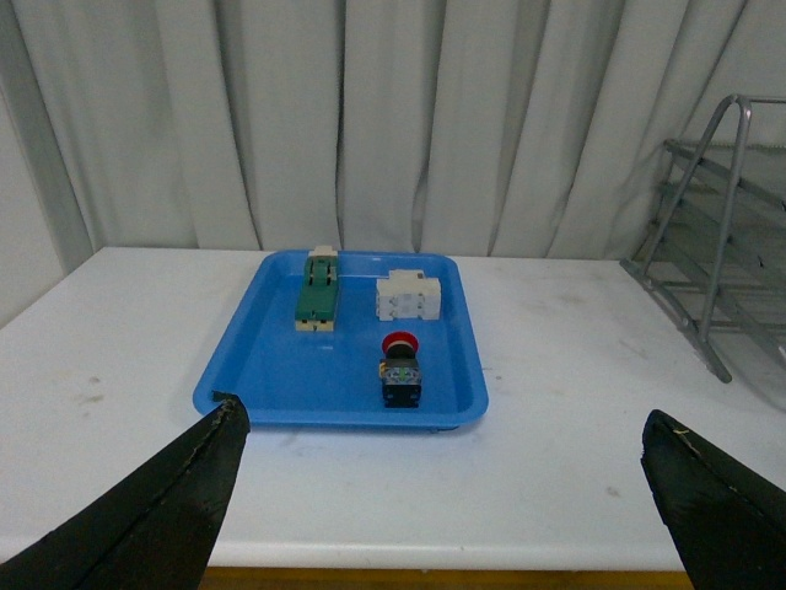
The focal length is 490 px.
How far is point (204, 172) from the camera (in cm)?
65.9
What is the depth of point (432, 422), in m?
0.412
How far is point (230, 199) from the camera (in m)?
0.681
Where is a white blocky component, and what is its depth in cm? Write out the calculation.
Location: (408, 294)
Edge pixels: (377, 295), (440, 295)
Size in pixels = 440 - 377 = 63 px
Physical size: about 7.3 cm
Distance = focal length * physical size / size in pixels = 490 * 7.3 / 63 = 56.8 cm
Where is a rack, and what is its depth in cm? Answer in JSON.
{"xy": [714, 263], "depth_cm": 52.8}
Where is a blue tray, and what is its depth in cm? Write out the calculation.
Location: (290, 375)
Edge pixels: (224, 336), (475, 343)
Size in pixels = sqrt((475 - 224)^2 + (343 - 336)^2) = 251 px
Physical size: about 25.5 cm
Distance = focal length * physical size / size in pixels = 490 * 25.5 / 251 = 49.8 cm
